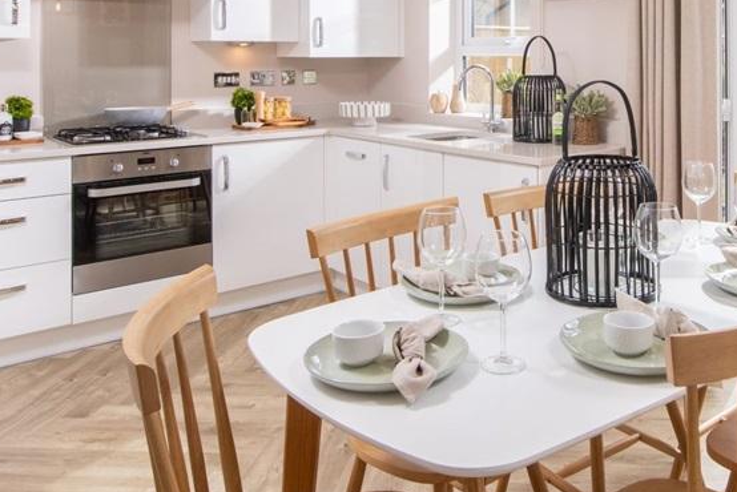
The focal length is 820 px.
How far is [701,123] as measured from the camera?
3250mm

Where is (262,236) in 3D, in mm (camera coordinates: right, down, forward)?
(-556, -59, 4594)

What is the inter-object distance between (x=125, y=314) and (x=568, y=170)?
9.73ft

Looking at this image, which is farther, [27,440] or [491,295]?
[27,440]

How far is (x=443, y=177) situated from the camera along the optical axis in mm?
3942

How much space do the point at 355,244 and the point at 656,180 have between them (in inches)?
73.7

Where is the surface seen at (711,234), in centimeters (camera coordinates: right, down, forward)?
(100, -3, 229)

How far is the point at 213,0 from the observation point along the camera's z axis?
4578 millimetres

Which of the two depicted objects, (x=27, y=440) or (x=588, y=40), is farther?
(x=588, y=40)

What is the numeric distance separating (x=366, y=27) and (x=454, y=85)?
64cm

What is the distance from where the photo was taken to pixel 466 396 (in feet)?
4.37

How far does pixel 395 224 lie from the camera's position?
2.16 meters

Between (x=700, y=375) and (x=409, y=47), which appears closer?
(x=700, y=375)

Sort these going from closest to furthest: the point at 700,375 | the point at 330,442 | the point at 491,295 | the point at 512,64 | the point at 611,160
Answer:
the point at 700,375
the point at 491,295
the point at 611,160
the point at 330,442
the point at 512,64

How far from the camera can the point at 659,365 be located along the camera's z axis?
53.4 inches

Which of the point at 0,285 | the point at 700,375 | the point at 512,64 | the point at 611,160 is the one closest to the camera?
the point at 700,375

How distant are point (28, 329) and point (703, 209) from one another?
3.01 m

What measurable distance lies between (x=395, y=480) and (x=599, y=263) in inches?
47.0

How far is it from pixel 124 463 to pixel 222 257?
1.70 m

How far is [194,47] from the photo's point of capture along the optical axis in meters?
4.85

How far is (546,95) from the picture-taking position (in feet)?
12.6

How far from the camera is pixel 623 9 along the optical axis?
3677 mm

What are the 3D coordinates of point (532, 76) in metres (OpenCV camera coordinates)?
(0.80, -0.82, 3.90)
